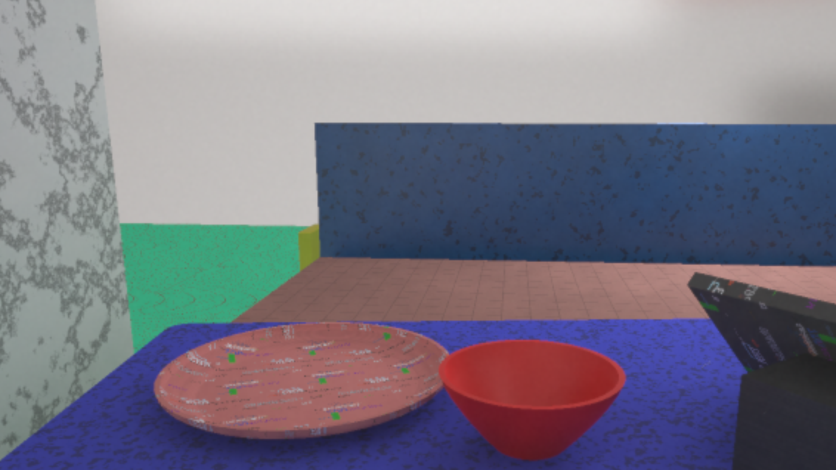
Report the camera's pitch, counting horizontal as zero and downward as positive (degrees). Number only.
10
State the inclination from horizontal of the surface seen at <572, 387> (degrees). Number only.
54
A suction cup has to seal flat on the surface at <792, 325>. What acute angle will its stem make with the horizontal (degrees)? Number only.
45
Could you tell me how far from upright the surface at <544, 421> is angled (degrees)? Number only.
29
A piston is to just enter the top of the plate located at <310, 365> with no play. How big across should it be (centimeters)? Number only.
17.2
